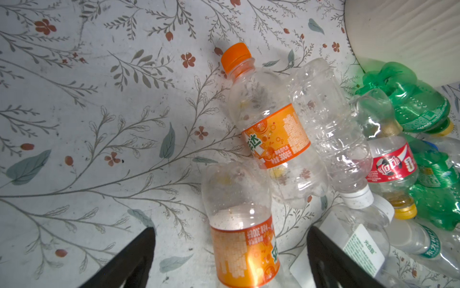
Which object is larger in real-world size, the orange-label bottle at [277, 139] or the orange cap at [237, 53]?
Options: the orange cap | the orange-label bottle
the orange-label bottle

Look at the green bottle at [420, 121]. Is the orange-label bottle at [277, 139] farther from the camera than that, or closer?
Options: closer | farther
closer

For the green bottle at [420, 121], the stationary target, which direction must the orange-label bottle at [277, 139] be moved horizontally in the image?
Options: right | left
right

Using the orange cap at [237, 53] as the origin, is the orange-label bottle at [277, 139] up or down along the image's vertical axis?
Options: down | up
down

